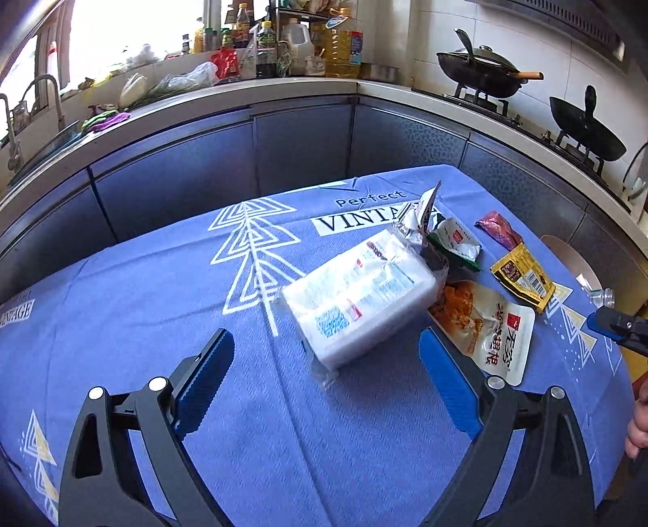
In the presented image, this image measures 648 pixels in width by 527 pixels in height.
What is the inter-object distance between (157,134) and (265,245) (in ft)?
1.203

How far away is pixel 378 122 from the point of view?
672 mm

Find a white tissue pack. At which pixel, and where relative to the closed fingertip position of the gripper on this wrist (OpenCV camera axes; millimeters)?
(361, 296), offset (22, -16, 23)

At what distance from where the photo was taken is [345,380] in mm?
158

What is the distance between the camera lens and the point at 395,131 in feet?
2.140

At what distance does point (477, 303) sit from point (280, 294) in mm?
169

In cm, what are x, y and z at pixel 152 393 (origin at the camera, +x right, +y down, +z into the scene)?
(-5.7, 4.2, 5.9)

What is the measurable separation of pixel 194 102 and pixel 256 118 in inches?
6.60

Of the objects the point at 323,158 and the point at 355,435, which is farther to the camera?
the point at 323,158

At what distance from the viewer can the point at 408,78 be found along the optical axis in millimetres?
881

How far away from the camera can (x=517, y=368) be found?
154 millimetres

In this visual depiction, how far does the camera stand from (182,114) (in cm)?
36.0

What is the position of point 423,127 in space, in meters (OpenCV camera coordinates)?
(0.275, -0.390, 0.583)

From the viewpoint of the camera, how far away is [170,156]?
397 millimetres

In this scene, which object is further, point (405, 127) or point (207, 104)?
point (405, 127)

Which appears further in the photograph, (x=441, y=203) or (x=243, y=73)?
(x=243, y=73)

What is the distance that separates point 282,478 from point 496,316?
0.209 meters

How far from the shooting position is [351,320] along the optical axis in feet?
0.482
